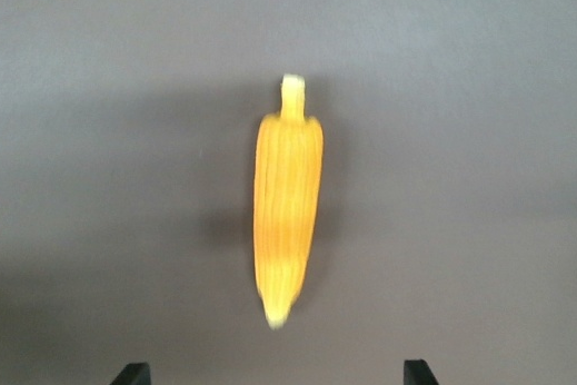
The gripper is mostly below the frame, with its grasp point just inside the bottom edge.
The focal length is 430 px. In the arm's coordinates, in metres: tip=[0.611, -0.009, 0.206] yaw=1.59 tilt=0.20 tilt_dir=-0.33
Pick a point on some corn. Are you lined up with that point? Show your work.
Corn: pixel (286, 203)
Where the gripper would land: (306, 216)
Error right in the picture ≈ -0.015 m
Error up in the picture ≈ 0.012 m
Picture right, in the arm's axes = (cos(yaw), sin(yaw)) = (cos(1.59), sin(1.59)) = (-0.019, 1.000)
Picture up, in the arm's axes = (-sin(yaw), cos(yaw)) = (-1.000, -0.019)
Move = error right × picture right + error up × picture up = -0.015 × (-0.019, 1.000) + 0.012 × (-1.000, -0.019) = (-0.012, -0.015) m
New position = tip + move = (0.611, -0.009) + (-0.012, -0.015) = (0.599, -0.024) m
Length of the move = √((-0.012)² + (-0.015)²) = 0.019 m
Lined up (within 0.02 m)? 0.019 < 0.02, so yes
